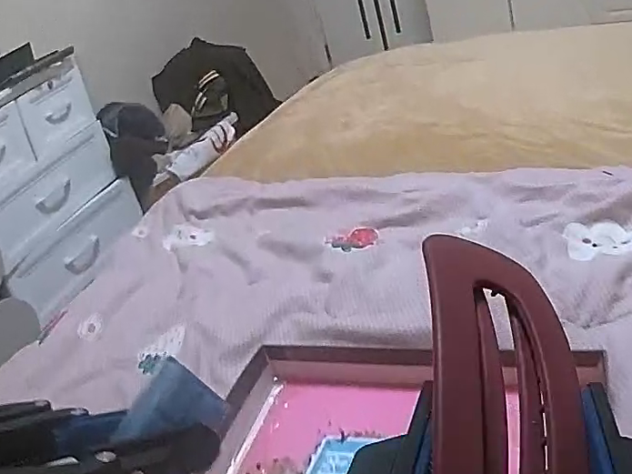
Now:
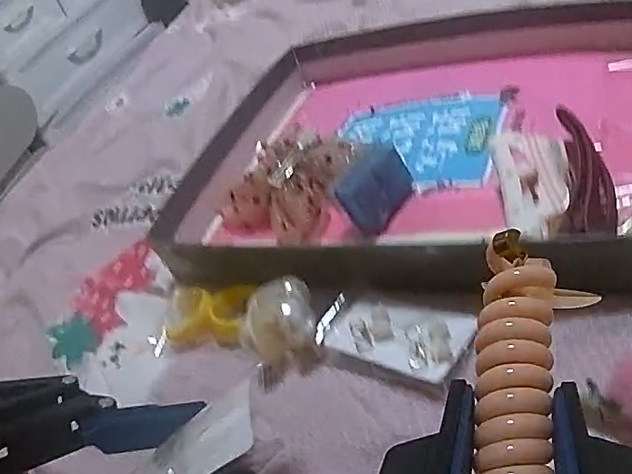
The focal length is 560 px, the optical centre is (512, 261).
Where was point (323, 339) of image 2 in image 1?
out of view
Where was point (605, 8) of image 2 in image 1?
[561, 353]
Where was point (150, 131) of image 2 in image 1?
[124, 381]
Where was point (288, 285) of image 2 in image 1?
out of view
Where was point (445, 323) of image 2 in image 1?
out of view
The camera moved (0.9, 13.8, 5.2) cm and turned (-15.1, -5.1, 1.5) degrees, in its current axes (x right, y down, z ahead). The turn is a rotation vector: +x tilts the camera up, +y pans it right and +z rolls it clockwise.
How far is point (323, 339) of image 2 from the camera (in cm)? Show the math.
In image 1: out of view, so can't triangulate
Estimated depth ≈ 24.7 cm
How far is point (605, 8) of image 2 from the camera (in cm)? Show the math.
In image 1: (561, 353)
Lens distortion: too large to triangulate
Estimated depth ≈ 36.5 cm
